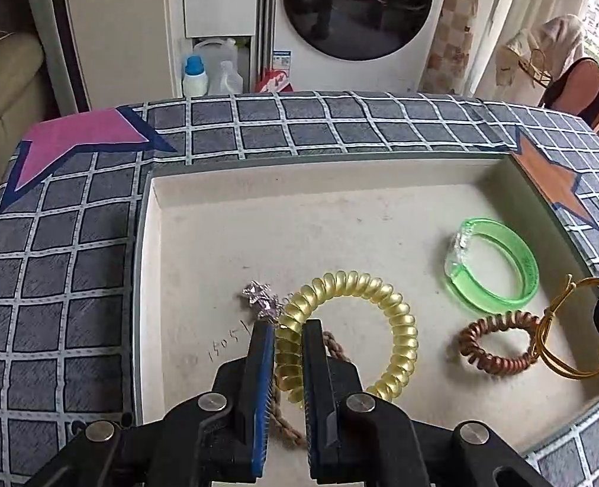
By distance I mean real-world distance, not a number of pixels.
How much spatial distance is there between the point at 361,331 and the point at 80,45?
0.953 m

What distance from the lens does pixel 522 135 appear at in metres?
0.362

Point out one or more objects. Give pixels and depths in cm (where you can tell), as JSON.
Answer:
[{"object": "green translucent bangle", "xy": [492, 271]}, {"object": "gold bracelet", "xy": [575, 336]}, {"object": "copper coil bracelet", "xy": [498, 345]}, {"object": "yellow spiral bracelet", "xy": [395, 324]}, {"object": "shallow white tray", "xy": [285, 200], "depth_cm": 25.3}]

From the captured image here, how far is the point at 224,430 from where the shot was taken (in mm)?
73

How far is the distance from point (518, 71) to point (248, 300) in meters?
1.055

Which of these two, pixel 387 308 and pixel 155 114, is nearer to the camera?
pixel 387 308

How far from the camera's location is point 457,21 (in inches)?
42.53

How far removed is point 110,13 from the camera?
0.661m

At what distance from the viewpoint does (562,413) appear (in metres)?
0.173

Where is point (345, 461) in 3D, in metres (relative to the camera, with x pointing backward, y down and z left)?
(-0.064, 0.044, -0.010)

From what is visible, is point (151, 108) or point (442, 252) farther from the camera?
point (151, 108)

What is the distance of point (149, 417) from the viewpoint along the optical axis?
0.463 ft

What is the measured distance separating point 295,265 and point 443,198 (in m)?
0.135

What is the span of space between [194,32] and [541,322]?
123.0 centimetres

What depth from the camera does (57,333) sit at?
0.182m

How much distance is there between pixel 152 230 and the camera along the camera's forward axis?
213mm

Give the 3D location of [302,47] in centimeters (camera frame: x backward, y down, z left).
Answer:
(-107.9, -64.4, -1.2)
